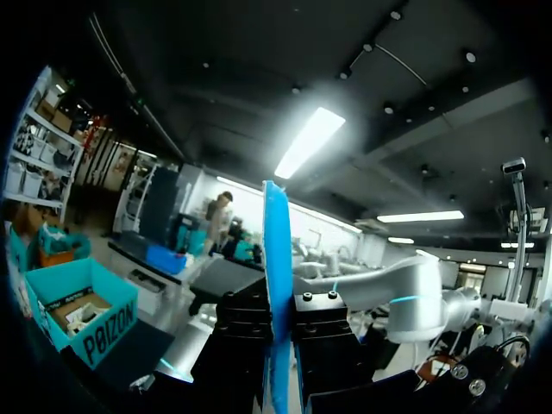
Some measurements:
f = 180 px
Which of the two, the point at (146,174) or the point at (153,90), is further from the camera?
the point at (146,174)
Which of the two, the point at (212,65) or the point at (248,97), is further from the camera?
the point at (248,97)
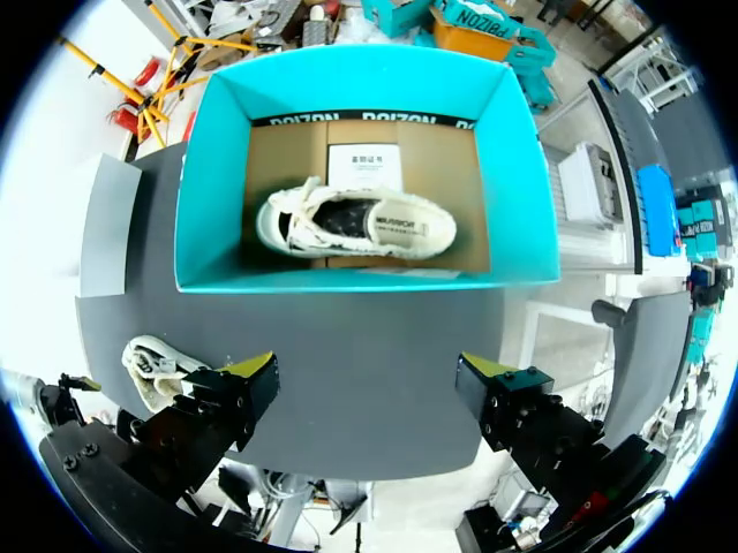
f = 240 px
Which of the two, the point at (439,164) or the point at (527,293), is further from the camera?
the point at (527,293)
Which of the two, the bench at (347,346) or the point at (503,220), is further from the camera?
the bench at (347,346)
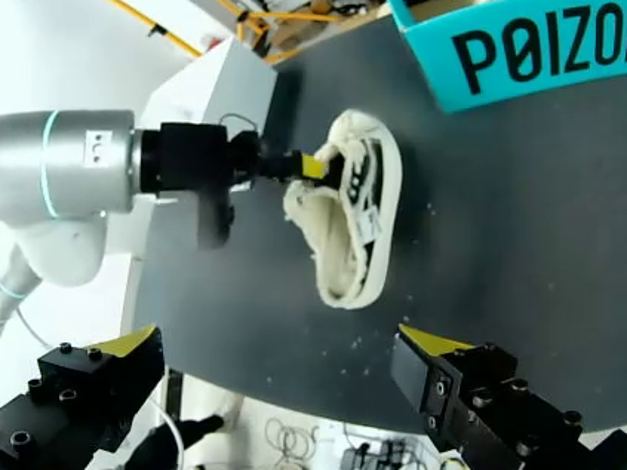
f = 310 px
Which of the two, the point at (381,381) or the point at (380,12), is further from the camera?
the point at (380,12)
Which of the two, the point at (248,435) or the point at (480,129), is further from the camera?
the point at (248,435)
